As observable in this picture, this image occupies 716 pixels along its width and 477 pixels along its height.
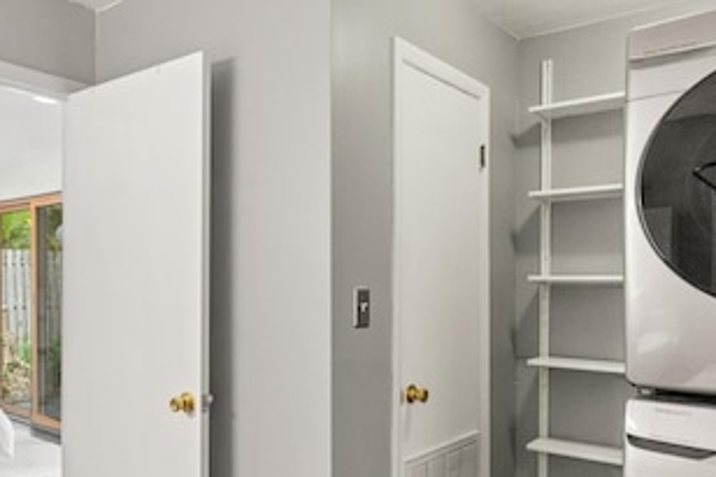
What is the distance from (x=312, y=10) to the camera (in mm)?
2049

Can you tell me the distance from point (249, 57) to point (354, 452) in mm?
1325

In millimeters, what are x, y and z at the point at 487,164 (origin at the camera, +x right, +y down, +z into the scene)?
(520, -294, 2858)

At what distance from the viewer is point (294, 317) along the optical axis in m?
2.03

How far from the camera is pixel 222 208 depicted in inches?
88.7

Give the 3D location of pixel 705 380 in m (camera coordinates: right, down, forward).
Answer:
(0.84, 0.36, 1.67)

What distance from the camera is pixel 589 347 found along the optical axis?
9.47 ft

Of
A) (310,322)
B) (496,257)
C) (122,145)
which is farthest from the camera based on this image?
(496,257)

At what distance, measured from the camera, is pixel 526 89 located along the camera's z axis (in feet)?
10.4

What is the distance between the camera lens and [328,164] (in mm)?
1990

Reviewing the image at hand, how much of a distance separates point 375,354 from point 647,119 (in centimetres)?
102

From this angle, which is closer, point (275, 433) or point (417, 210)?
point (275, 433)

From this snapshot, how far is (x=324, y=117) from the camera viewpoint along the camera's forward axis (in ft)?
6.57

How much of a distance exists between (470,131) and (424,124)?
0.36 m

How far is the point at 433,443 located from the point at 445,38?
5.00 feet

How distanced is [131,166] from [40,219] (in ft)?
13.8

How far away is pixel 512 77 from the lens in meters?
3.12

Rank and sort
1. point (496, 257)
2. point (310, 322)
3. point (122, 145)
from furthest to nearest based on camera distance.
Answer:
point (496, 257), point (122, 145), point (310, 322)

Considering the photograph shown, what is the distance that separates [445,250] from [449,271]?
87 millimetres

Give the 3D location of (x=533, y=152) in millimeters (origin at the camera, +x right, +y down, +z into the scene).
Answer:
(769, -368, 3115)

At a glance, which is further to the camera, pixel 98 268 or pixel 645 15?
pixel 645 15

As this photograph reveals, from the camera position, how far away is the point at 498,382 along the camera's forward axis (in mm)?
2906

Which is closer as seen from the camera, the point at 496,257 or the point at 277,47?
the point at 277,47
